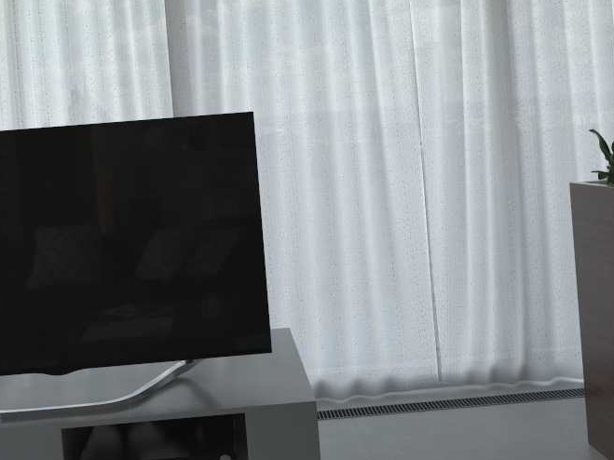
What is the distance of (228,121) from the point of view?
2.35 m

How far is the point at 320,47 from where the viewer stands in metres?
3.62

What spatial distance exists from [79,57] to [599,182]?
2216mm

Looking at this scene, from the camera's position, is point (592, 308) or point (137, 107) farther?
point (137, 107)

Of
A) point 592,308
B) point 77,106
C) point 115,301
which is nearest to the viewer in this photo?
point 115,301

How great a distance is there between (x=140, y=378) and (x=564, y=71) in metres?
2.36

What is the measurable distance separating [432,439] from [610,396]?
700 millimetres

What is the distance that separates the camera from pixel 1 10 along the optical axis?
3.57 meters

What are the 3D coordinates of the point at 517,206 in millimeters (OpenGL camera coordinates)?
(952, 112, -3820)

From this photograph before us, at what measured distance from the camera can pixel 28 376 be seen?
8.70 ft

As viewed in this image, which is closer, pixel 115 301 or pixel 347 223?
pixel 115 301

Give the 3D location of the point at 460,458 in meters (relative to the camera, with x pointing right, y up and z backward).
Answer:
(0.55, -0.82, -3.12)

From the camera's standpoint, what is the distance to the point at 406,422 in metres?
3.52

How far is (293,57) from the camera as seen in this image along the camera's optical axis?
3681mm

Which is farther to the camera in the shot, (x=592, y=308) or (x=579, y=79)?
(x=579, y=79)

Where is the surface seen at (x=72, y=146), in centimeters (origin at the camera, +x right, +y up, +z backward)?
(-67, 24, -231)

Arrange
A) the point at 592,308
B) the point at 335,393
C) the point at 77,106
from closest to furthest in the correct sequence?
the point at 592,308 < the point at 77,106 < the point at 335,393

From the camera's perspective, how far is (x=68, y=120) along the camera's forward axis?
3619 mm

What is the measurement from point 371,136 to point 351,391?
1.16 m

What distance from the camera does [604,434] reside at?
305cm

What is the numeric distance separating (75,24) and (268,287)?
57.5 inches

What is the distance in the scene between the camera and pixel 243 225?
7.82 feet

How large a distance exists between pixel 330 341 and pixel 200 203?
1.60m
